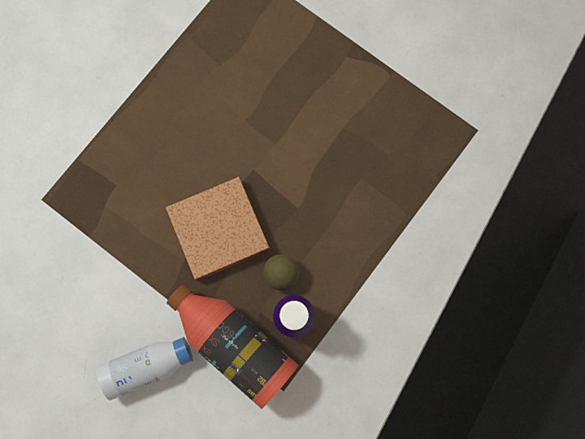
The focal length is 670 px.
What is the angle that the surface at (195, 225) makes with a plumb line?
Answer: 90°.
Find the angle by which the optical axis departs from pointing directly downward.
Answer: 10°.
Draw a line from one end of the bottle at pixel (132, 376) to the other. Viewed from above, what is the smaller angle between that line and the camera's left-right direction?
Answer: 22°.
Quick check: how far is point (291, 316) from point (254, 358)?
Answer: 3 inches.
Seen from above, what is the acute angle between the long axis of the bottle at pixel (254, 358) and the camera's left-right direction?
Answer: 41°.
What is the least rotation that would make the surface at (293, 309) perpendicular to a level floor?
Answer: 90°.
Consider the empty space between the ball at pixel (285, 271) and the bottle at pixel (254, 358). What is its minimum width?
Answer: 2 inches.
